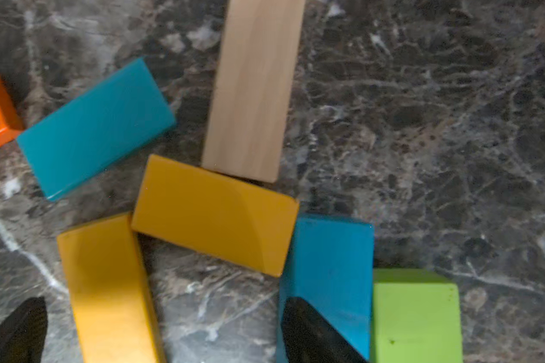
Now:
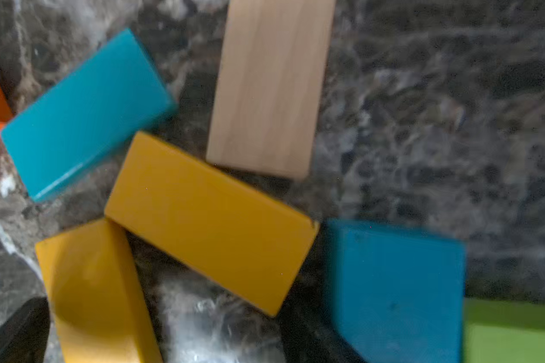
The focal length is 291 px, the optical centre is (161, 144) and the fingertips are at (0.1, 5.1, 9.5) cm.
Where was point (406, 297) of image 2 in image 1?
[339, 266]
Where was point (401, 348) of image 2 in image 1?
[336, 301]
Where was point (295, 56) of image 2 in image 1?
[270, 90]
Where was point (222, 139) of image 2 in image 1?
[215, 151]
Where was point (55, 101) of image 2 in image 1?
[71, 113]
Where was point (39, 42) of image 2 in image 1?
[50, 59]
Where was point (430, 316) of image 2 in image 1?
[353, 278]
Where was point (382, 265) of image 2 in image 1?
[326, 244]
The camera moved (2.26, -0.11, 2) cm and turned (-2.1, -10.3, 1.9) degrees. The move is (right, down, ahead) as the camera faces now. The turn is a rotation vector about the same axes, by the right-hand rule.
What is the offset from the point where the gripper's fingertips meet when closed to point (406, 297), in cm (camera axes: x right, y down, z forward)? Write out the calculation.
In image 1: (339, 266)
Lens distortion: small
Without the rotation = (339, 266) rotated by (2.1, 10.3, -1.9) degrees = (422, 262)
Disparity in y = 262 - 297 = -35 px
Pixels from centre = 262 - 144 = 118 px
Depth = (focal length * move down - pixels from centre * move ahead) / disparity = (291 * (-0.11) - 118 * 2) / (-35) = (-32.01 - 236) / (-35) = -268.01 / (-35) = 7.7 cm
Right of the camera ≈ 6.5 cm
Down from the camera ≈ 3.8 cm
Offset = (right, down, depth) - fingertips = (6.5, 3.8, 7.7) - (0.1, 5.1, 9.5) = (6.4, -1.3, -1.8) cm
Between the fingers? no
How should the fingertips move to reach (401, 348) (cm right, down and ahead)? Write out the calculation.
In image 1: (336, 301)
Lens distortion: small
Without the rotation = (336, 301) rotated by (2.1, 10.3, -1.9) degrees = (418, 301)
Disparity in y = 301 - 348 = -47 px
Pixels from centre = 301 - 144 = 157 px
Depth = (focal length * move down - pixels from centre * move ahead) / disparity = (291 * (-0.11) - 157 * 2) / (-47) = (-32.01 - 314) / (-47) = -346.01 / (-47) = 7.4 cm
Right of the camera ≈ 6.1 cm
Down from the camera ≈ 4.8 cm
Offset = (right, down, depth) - fingertips = (6.1, 4.8, 7.4) - (0.1, 5.1, 9.5) = (6.0, -0.3, -2.1) cm
Between the fingers? no
